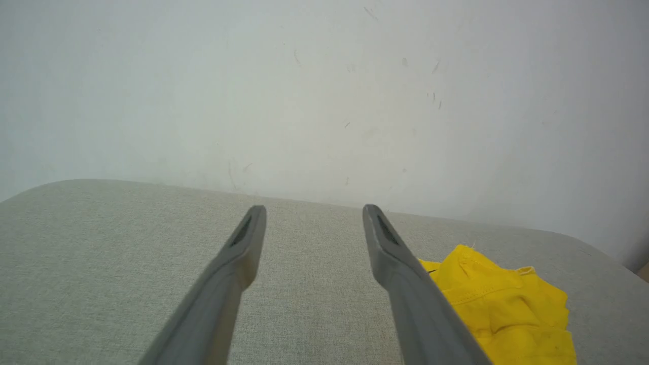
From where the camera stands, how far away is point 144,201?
36.9 cm

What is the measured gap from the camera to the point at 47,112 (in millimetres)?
487

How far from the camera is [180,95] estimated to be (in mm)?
490

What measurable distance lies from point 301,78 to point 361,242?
32.7 cm

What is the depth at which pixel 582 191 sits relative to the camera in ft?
2.105

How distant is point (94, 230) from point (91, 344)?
16.4cm

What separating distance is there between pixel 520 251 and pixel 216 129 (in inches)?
23.88

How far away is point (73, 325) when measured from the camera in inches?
7.36

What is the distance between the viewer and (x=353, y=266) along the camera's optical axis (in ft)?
0.975

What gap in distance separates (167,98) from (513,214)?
87.2 centimetres

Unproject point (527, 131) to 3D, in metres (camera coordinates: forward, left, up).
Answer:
(0.556, -0.461, 0.100)

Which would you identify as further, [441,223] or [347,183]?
[347,183]

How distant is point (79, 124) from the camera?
0.502m

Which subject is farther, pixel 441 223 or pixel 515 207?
pixel 515 207

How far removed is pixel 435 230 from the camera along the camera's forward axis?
1.390ft

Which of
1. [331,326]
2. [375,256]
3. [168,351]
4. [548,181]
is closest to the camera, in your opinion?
[168,351]

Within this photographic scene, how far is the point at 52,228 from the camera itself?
284 millimetres

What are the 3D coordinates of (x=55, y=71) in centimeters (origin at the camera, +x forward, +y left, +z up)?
(45.5, 51.9, 20.0)

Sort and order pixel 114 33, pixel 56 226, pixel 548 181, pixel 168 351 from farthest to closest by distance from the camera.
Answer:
pixel 548 181, pixel 114 33, pixel 56 226, pixel 168 351

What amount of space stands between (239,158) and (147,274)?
1.115 ft

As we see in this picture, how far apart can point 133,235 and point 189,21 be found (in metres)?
0.375

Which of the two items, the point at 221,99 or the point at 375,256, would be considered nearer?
the point at 375,256

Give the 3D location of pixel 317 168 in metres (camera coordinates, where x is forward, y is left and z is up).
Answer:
(0.572, 0.014, 0.015)
